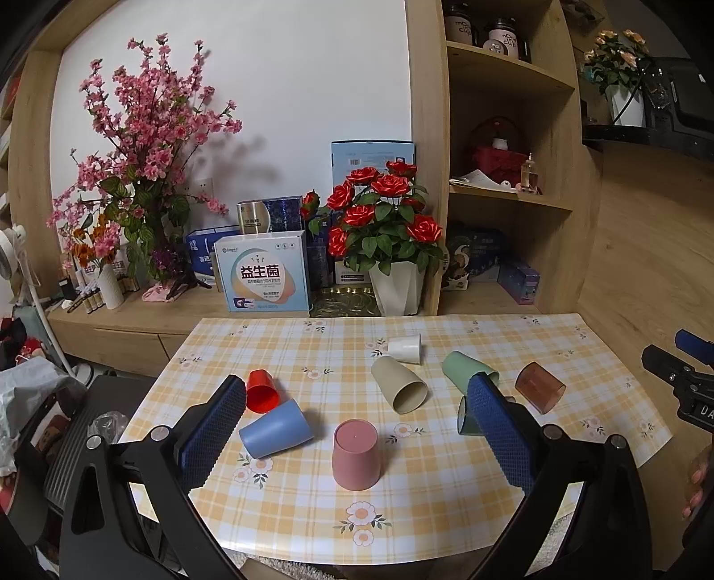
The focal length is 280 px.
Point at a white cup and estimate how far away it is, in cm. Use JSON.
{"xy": [405, 348], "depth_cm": 54.6}
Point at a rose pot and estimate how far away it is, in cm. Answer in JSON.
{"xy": [395, 286], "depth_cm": 71.3}
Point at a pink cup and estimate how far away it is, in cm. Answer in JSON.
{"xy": [356, 454], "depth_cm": 28.3}
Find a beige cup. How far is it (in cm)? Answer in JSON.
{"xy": [400, 385], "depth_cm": 42.9}
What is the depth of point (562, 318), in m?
0.694
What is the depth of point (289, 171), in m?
0.904
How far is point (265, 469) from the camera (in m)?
0.347
